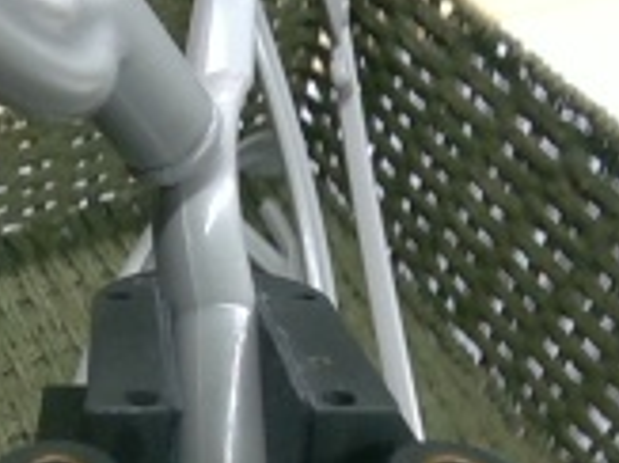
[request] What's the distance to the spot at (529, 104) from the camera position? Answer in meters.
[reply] Roughly 0.278 meters
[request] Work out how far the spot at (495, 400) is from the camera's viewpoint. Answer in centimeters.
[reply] Roughly 32.3 centimeters
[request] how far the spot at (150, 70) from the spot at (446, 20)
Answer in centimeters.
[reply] Roughly 22.5 centimeters
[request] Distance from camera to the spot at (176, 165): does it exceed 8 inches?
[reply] Nope
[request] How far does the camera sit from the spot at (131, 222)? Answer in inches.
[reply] Roughly 13.6 inches
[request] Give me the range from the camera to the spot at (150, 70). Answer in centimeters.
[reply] Roughly 8.6 centimeters
